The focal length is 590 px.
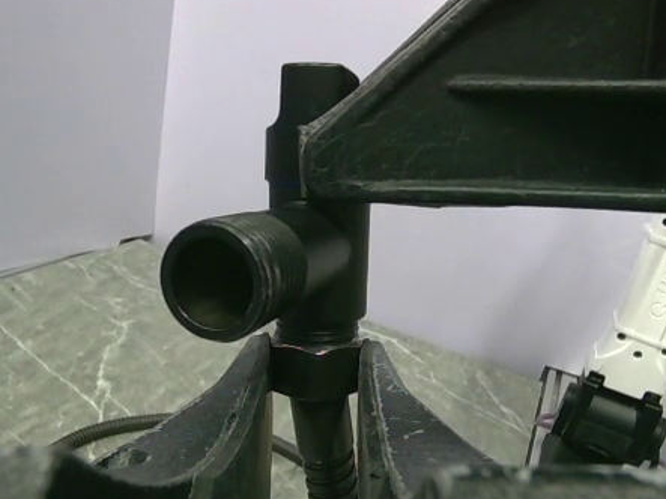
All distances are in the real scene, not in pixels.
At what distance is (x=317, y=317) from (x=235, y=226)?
0.106 ft

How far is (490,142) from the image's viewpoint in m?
0.12

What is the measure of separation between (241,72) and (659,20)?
87.7 cm

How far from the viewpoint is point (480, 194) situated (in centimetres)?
12.3

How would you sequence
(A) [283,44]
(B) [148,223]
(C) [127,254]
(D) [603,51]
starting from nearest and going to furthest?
(D) [603,51] < (A) [283,44] < (C) [127,254] < (B) [148,223]

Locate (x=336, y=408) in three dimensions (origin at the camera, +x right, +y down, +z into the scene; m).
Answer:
(0.001, 0.026, 0.096)

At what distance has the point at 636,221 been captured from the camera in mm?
753

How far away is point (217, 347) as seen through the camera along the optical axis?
736 mm

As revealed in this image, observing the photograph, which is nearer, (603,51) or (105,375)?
(603,51)

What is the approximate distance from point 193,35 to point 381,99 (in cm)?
91.9

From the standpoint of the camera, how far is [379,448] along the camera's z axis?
3.21 inches

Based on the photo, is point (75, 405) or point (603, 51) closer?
point (603, 51)

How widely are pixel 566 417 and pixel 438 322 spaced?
0.38 metres

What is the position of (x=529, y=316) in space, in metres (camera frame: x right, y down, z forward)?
(0.283, 0.096, 0.835)

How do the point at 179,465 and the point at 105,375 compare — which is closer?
the point at 179,465

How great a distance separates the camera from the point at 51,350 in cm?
66.2

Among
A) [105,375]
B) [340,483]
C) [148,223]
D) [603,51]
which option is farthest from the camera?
[148,223]

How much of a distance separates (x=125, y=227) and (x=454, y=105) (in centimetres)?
97.7

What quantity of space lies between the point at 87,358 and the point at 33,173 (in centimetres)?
31.9

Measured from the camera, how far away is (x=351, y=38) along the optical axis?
2.802ft

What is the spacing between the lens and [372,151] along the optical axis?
0.13 meters

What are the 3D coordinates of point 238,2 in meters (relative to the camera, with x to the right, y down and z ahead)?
(-0.143, -0.374, 0.913)

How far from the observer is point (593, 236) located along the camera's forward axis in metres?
0.78
